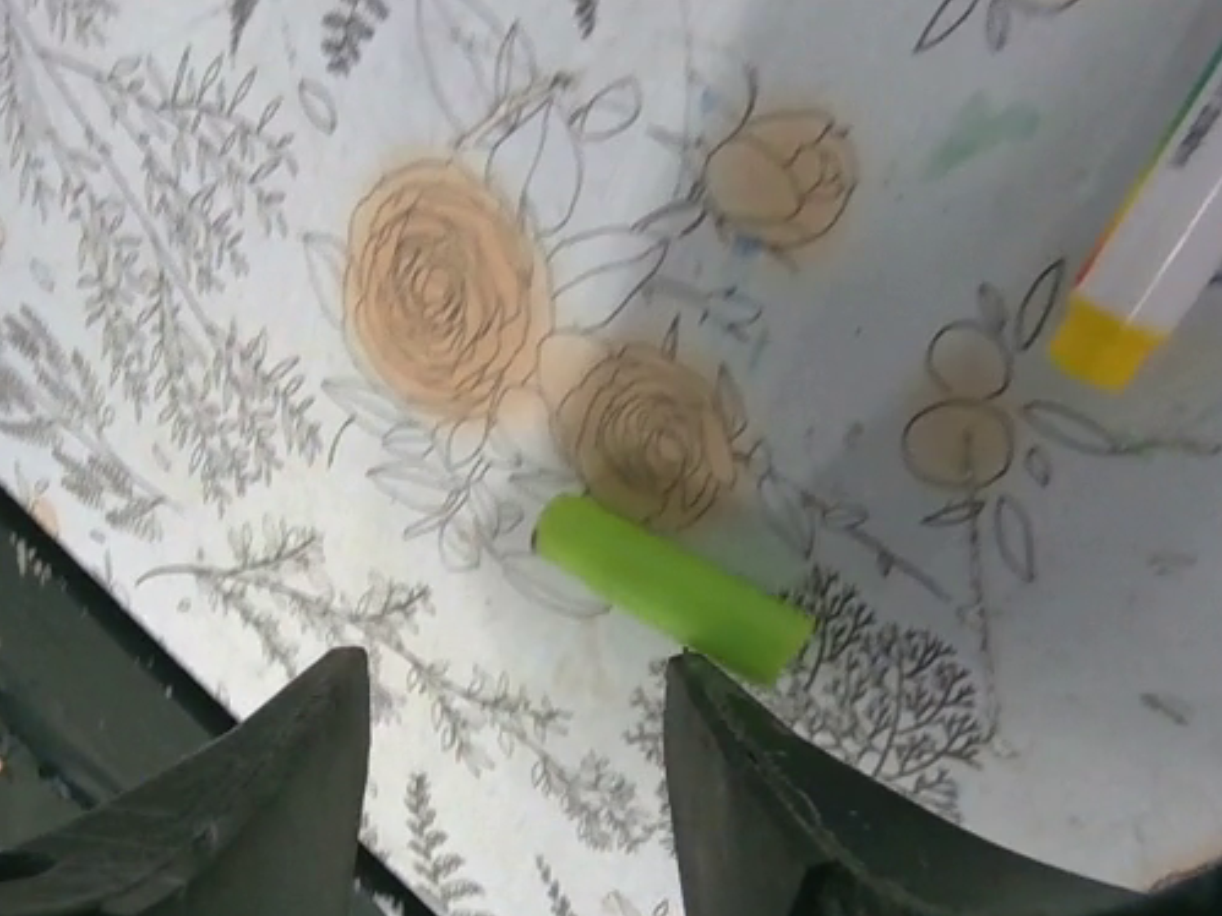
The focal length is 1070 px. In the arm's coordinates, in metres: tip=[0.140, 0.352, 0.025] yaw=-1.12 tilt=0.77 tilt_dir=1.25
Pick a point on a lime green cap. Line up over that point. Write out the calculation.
Lime green cap: pixel (745, 628)
Going straight down, the gripper lands at: (601, 614)
Error right in the image: about 0.027 m
Error up in the image: about 0.008 m
Image right, in the arm's axes = (cos(yaw), sin(yaw)) = (cos(-1.12), sin(-1.12)) = (0.436, -0.900)
Image up, in the arm's axes = (-sin(yaw), cos(yaw)) = (0.900, 0.436)
Move = error right * image right + error up * image up = 0.027 * (0.436, -0.900) + 0.008 * (0.900, 0.436) = (0.019, -0.021) m
Target = tip + move = (0.140, 0.352) + (0.019, -0.021) = (0.159, 0.331) m
Distance to move = sqrt(0.019^2 + (-0.021)^2) = 0.028 m
Lined up before moving (within 0.02 m)? 0.028 >= 0.02, so no
